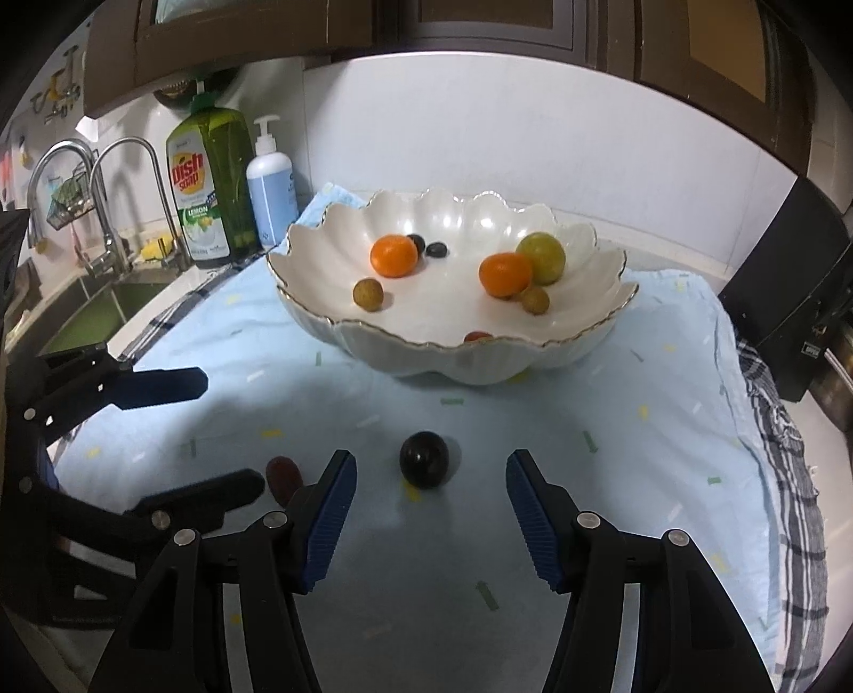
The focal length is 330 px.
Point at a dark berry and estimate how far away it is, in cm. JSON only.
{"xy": [425, 458], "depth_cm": 15.4}
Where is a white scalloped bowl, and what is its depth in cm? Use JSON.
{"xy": [433, 306], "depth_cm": 27.2}
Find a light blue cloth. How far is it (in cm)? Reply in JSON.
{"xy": [646, 429], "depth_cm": 18.4}
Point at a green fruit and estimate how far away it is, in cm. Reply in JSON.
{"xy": [540, 246], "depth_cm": 26.8}
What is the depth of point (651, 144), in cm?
24.5
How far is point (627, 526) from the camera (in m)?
0.137
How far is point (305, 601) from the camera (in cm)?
11.4
